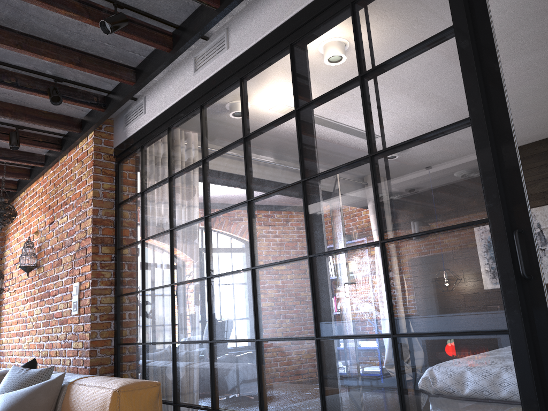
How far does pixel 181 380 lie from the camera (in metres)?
2.98

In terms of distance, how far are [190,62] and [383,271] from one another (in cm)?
208

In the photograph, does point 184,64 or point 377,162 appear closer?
point 377,162

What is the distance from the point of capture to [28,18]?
2.78m

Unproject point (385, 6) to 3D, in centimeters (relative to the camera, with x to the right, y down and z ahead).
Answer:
(48, -88, 207)

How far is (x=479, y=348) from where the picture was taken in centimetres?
162

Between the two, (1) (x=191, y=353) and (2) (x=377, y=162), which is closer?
(2) (x=377, y=162)

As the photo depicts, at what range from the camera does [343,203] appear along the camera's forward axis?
6.99 ft

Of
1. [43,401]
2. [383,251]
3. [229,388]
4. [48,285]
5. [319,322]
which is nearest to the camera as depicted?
[383,251]

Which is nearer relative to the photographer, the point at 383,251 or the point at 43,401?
the point at 383,251

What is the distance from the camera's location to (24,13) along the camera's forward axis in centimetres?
274

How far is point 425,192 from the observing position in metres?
1.83

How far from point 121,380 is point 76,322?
4.59 feet

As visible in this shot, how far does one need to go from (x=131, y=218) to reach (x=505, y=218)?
114 inches

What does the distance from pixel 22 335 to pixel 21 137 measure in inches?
83.9

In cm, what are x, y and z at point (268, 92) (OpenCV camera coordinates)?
(-3, -64, 262)

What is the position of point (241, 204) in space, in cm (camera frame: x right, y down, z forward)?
(-18, -2, 270)

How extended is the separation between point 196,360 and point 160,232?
97 cm

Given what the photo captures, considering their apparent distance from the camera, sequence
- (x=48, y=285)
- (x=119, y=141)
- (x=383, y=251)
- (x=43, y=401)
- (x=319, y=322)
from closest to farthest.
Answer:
(x=383, y=251) < (x=319, y=322) < (x=43, y=401) < (x=119, y=141) < (x=48, y=285)

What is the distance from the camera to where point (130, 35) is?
2.81 meters

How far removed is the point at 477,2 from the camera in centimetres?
178

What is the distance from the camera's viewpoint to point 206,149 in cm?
304

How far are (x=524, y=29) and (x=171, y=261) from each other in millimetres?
2891
